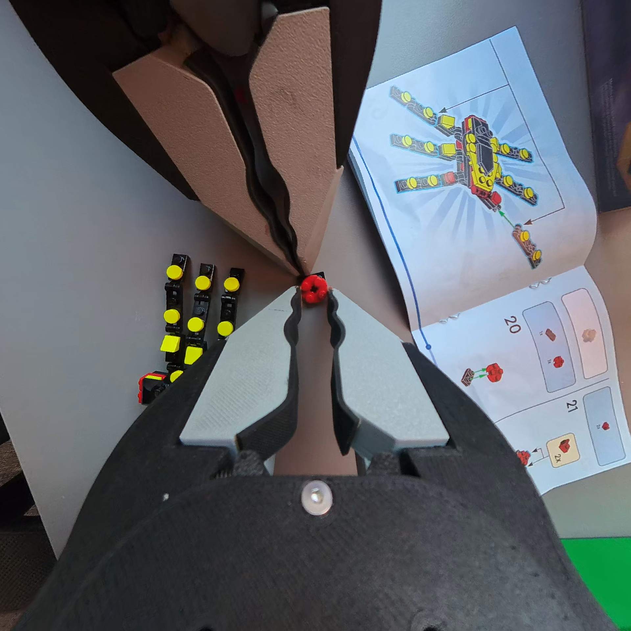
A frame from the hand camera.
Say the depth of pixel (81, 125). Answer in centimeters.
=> It's 14.7cm away.
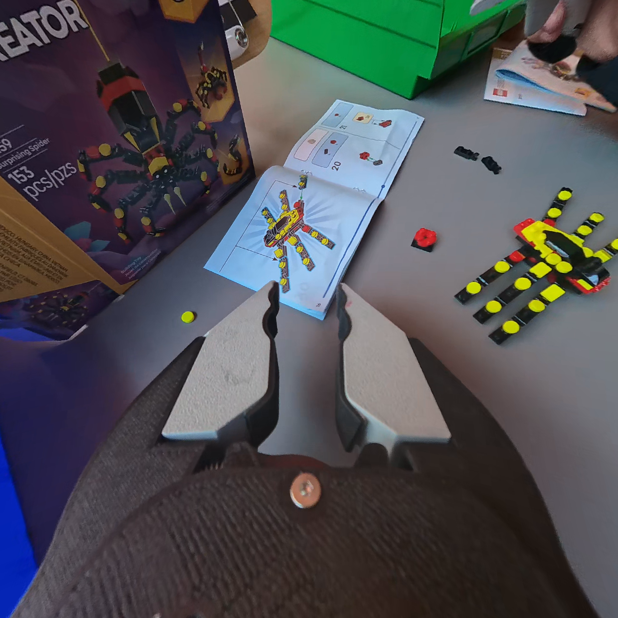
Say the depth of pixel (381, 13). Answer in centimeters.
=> It's 26.0cm away.
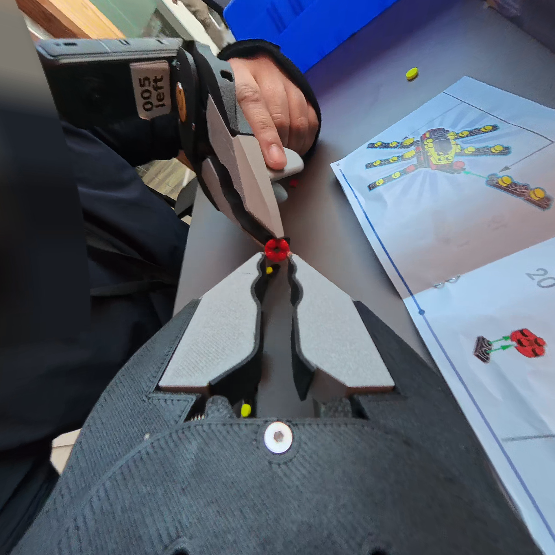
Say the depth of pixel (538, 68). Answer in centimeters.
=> It's 13.5cm away.
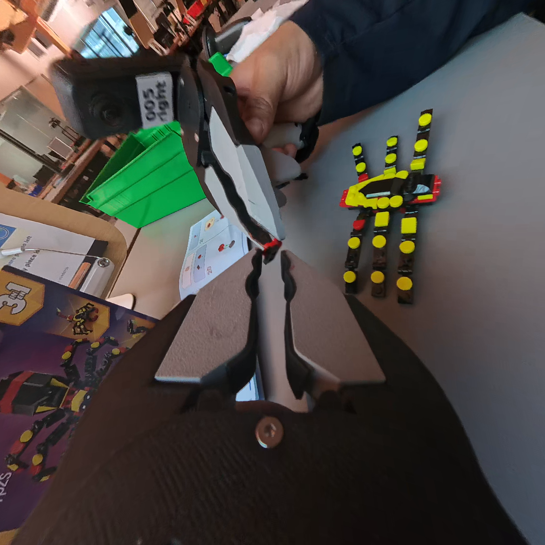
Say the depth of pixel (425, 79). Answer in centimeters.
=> It's 22.4cm away.
